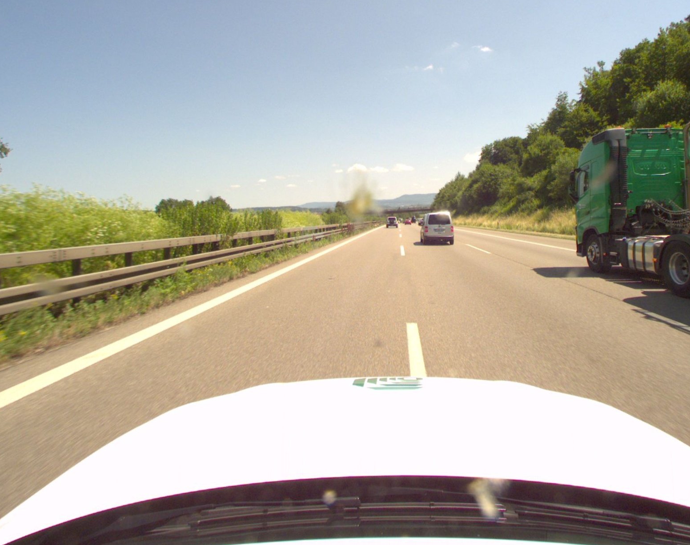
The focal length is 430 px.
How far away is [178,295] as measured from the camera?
8748 mm

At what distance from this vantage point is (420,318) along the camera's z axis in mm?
6549

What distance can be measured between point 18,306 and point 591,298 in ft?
28.3

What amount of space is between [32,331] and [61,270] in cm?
230

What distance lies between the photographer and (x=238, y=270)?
11830 mm

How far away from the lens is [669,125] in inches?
353

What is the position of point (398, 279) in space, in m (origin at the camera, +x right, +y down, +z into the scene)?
(1.37, 0.14, 10.66)

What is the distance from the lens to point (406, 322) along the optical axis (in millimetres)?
6313

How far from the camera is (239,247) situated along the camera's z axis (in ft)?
42.4

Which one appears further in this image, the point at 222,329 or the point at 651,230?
the point at 651,230

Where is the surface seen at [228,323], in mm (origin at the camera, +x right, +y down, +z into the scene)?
(-1670, 707, 6689)

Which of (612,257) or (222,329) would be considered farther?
(612,257)

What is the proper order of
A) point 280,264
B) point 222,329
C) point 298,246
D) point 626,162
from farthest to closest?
point 298,246 > point 280,264 > point 626,162 > point 222,329

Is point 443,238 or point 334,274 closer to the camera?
point 334,274

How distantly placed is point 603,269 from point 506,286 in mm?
4234

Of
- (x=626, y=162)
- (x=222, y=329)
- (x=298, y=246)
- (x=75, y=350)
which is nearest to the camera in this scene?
(x=75, y=350)

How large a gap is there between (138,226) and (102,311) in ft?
9.67

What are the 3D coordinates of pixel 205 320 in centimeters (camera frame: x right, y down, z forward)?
(-207, 68, 691)

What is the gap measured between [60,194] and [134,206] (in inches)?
79.0

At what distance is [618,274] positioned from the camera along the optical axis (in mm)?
10109

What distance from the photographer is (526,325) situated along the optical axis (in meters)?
5.99

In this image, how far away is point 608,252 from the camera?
33.8 ft

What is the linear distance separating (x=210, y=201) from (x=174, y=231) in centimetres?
160
